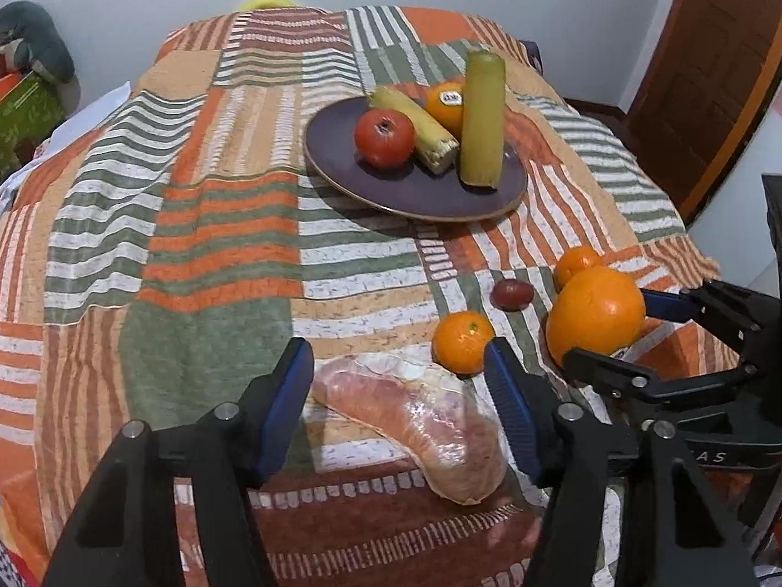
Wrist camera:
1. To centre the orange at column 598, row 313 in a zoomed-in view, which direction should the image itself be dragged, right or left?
left
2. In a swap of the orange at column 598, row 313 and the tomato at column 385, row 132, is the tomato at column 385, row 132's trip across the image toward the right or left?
right
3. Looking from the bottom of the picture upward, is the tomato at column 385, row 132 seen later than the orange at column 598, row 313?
yes
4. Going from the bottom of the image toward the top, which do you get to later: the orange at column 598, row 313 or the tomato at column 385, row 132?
the tomato
